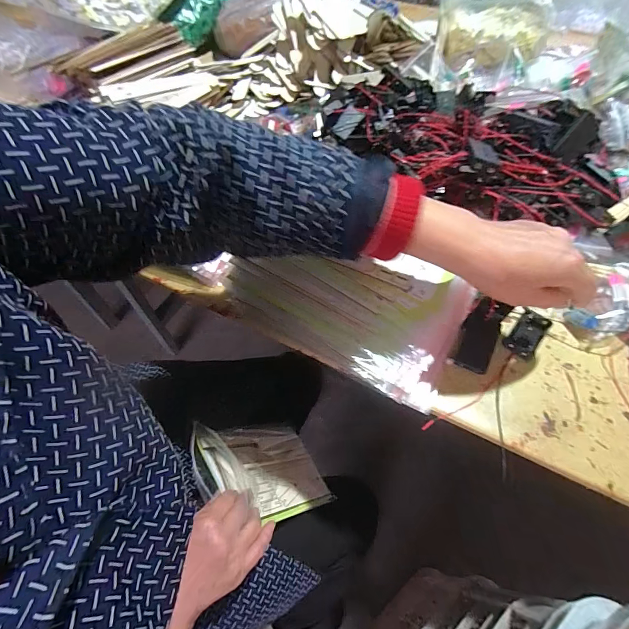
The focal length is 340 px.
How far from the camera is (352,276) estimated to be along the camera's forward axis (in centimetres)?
35.1

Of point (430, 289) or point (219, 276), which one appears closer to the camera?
point (430, 289)

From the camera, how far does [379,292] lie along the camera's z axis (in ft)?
1.130

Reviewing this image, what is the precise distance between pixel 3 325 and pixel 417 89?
25.36 inches

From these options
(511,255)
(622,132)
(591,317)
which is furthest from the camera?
(622,132)

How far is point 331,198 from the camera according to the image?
259 millimetres

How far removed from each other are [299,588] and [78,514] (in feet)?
1.245

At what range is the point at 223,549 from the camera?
0.345 m

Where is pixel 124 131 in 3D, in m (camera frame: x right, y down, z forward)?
(-0.125, -0.121, 0.228)

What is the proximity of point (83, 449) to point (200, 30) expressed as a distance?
0.953 meters

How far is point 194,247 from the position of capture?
0.286 m

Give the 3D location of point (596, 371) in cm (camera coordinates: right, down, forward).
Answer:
(30.5, 6.1, 37.3)

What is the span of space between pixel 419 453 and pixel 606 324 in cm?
74.2

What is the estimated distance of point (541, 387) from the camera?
0.364 meters

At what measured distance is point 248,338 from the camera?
120.7cm

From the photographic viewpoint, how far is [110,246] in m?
0.248

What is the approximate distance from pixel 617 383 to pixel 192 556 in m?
0.468

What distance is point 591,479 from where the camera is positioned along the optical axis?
1.031 ft

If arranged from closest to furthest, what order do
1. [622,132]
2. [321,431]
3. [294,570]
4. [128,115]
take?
[128,115], [294,570], [622,132], [321,431]

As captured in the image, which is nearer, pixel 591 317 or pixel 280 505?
pixel 591 317

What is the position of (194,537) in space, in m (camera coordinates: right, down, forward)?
(-0.120, 0.222, 0.343)

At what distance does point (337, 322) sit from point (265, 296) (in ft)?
0.293

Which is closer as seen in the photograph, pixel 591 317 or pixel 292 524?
pixel 591 317
